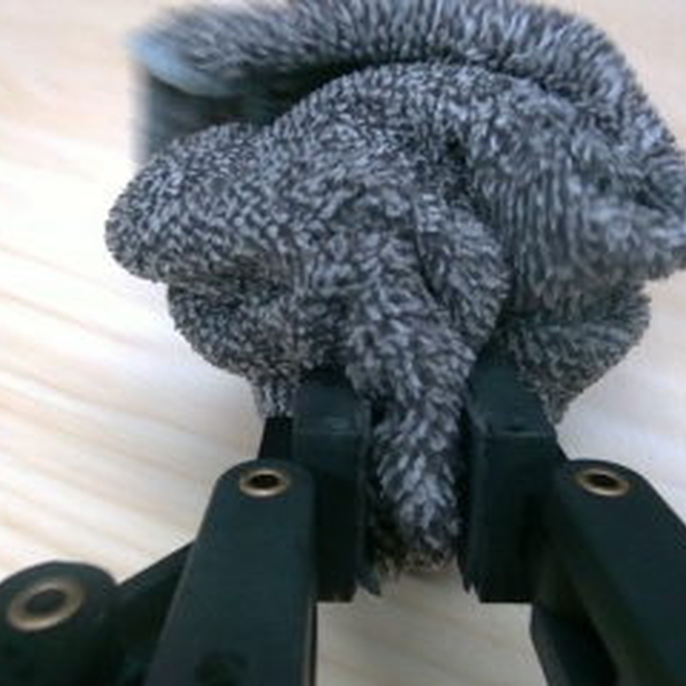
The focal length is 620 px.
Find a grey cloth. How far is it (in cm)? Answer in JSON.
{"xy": [415, 195], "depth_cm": 8.0}
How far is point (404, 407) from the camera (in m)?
0.080
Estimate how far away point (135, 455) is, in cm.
14.1
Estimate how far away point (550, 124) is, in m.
0.079
